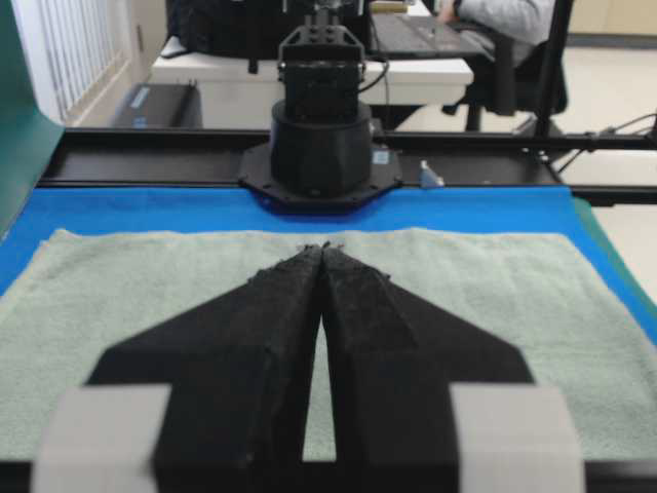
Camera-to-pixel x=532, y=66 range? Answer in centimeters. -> 180.4 centimetres
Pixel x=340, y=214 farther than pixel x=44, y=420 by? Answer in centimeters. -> 55.3 centimetres
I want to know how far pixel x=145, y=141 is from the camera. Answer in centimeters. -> 79.0 centimetres
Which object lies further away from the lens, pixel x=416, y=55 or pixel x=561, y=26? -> pixel x=416, y=55
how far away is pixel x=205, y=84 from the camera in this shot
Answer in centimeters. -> 125.1 centimetres
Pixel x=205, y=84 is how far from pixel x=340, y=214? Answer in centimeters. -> 70.7 centimetres
